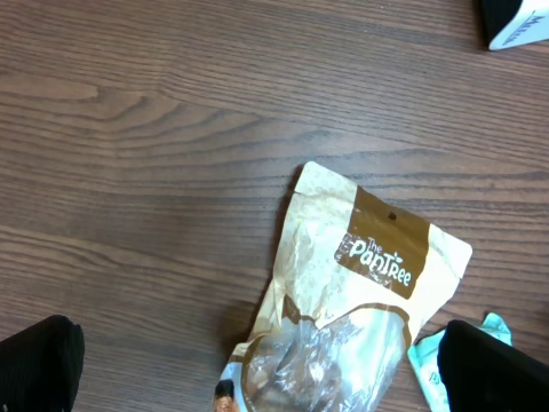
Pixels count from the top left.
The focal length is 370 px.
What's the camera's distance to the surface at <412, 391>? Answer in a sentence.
The distance between the lens and the surface at <412, 391> is 30.3 centimetres.

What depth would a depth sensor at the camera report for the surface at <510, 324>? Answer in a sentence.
The camera is separated from the surface at <510, 324> by 30.7 centimetres.

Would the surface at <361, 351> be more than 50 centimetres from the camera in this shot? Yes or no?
No.

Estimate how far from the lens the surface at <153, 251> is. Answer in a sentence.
The scene depth at the surface at <153, 251> is 29.1 centimetres.

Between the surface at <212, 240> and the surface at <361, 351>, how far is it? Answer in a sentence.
The estimated distance from the surface at <212, 240> to the surface at <361, 351> is 13.8 centimetres.

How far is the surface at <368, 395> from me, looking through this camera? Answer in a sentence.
From the viewpoint of this photo, the surface at <368, 395> is 27.1 centimetres away.

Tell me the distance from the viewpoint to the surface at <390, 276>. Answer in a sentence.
The image puts the surface at <390, 276> at a depth of 26.6 centimetres.

